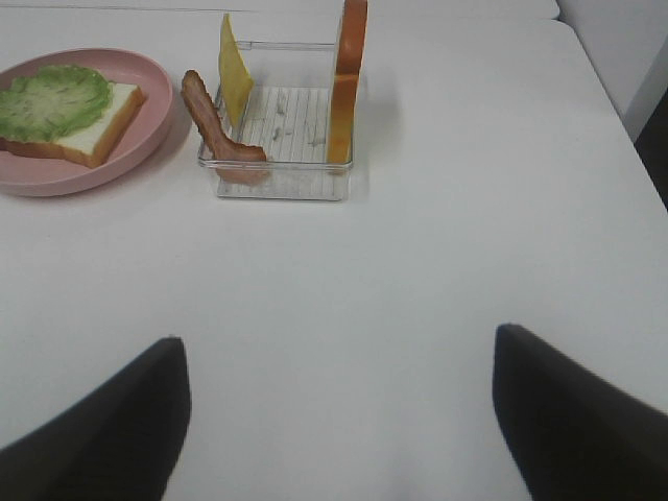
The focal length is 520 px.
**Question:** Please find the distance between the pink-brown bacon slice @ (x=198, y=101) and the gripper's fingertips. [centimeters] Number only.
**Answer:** 36.6

